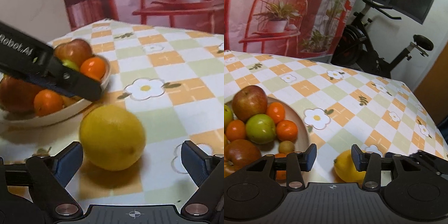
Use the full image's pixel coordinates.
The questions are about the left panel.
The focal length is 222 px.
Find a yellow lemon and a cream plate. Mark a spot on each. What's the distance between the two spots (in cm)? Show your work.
Yellow lemon: at (113, 138), depth ≈ 16.6 cm
Cream plate: at (39, 121), depth ≈ 24.0 cm
Difference across the image ≈ 9.4 cm
Depth difference = 24.0 − 16.6 = 7.4 cm
Total distance = √(difference across the image² + depth difference²) = √(9.4² + 7.4²) = 12.0 cm
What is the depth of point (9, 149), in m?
0.232
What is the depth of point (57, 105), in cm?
25.5
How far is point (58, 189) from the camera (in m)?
0.067
